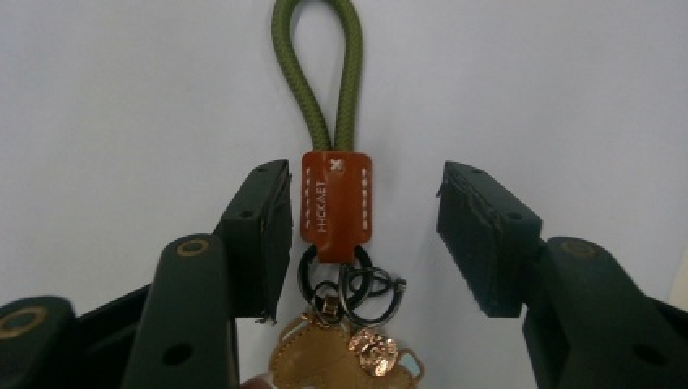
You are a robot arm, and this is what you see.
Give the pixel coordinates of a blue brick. not in frame
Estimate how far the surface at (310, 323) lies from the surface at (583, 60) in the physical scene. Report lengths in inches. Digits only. 5.8
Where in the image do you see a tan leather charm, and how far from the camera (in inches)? (325, 357), 5.0 inches
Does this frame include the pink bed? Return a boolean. false
